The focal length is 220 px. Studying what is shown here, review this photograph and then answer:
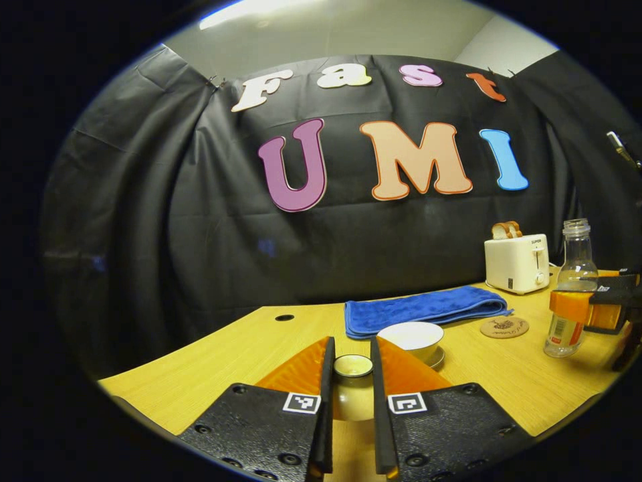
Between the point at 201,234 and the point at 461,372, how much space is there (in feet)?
2.532

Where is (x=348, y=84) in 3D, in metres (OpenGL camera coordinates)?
(0.080, 0.745, -0.665)

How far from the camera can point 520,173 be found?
0.487m

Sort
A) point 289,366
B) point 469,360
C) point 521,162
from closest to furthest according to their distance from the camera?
point 289,366
point 469,360
point 521,162

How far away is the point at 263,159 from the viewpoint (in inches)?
27.54

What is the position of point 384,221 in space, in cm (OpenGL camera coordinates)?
(19.1, 6.9, -62.0)

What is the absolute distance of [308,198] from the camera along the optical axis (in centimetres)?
64.3

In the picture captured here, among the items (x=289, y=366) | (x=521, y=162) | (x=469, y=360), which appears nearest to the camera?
(x=289, y=366)

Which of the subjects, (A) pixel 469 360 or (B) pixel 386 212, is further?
(B) pixel 386 212

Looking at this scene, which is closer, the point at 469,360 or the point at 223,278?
the point at 469,360

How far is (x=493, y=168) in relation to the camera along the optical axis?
0.535 meters

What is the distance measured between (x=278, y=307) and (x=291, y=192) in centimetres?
42.3

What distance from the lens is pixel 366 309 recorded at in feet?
1.467

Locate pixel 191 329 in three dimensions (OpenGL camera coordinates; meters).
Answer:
(-0.464, -0.333, -0.585)

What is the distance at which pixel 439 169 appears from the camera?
581mm

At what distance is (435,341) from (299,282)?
52.2cm

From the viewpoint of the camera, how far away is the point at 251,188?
713mm

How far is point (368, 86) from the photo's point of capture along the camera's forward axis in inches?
25.62

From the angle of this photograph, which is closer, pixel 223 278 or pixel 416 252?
pixel 416 252

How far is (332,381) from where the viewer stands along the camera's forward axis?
0.100m

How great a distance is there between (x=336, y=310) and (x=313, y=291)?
0.124 metres

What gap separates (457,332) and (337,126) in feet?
2.501

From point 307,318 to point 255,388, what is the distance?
1.531ft
